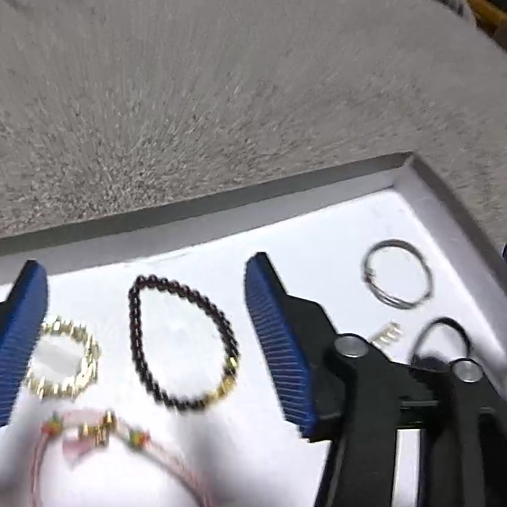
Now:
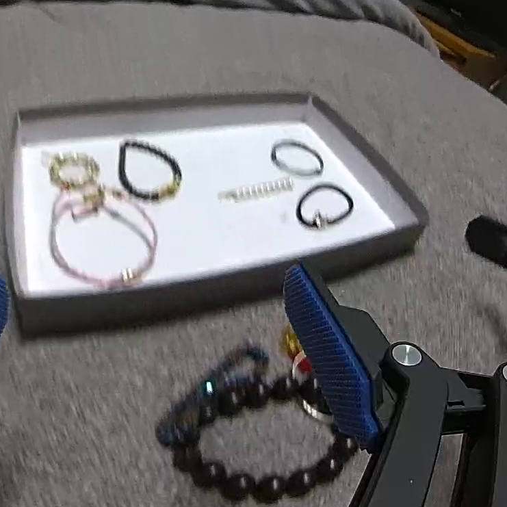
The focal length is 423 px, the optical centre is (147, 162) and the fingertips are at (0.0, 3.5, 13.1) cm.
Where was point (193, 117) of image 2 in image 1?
[243, 214]
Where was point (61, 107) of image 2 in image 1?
[25, 232]
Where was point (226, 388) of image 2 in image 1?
out of view
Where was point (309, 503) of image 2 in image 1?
out of view
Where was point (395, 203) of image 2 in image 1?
out of view
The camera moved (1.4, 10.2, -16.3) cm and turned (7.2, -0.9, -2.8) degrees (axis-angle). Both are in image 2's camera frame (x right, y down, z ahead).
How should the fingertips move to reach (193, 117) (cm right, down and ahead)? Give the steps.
Match in image 1: (243, 214)
Lens distortion: small
Without the rotation = (243, 214) rotated by (-7.2, 0.9, 2.8) degrees = (248, 274)
Disparity in y = 274 - 117 = 157 px
Pixels from centre = 274 - 162 = 112 px
Depth = (focal length × move down - pixels from centre × move ahead) / disparity = (423 × 10.2 - 112 × (-16.3)) / 157 = (4314.6 - (-1825.6)) / 157 = 6140.2 / 157 = 39.1 cm
Right of the camera = (x - centre x) × depth / focal length = (193 - 147) × 39.1 / 423 = 4.3 cm
Down from the camera = (y - centre y) × depth / focal length = (117 - 162) × 39.1 / 423 = -4.2 cm
Offset = (right, down, depth) - fingertips = (4.3, -4.2, 39.1) - (0.0, 3.5, 13.1) = (4.3, -7.7, 26.0) cm
Is that point where the fingertips would close? no
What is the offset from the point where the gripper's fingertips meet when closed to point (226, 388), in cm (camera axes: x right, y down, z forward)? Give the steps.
Match in image 1: out of view, so can't triangulate
Estimated depth ≈ 18.9 cm
Right of the camera ≈ 3.9 cm
Down from the camera ≈ 11.4 cm
Offset = (right, down, depth) - fingertips = (3.9, 11.4, 18.9) - (0.0, 3.5, 13.1) = (3.9, 7.9, 5.8) cm
Is that point where the fingertips would close? no
